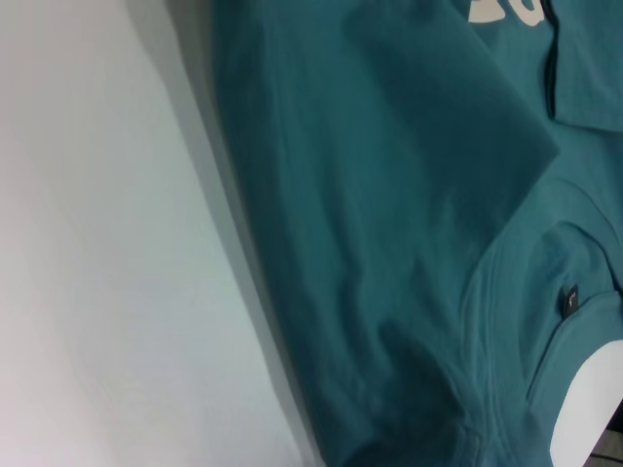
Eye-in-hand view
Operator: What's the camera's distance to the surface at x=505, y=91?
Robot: roughly 0.232 metres
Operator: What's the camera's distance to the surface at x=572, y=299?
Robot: roughly 0.322 metres
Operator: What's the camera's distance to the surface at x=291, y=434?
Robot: roughly 0.186 metres
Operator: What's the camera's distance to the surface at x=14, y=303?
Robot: roughly 0.135 metres
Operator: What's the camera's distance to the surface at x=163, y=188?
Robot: roughly 0.165 metres
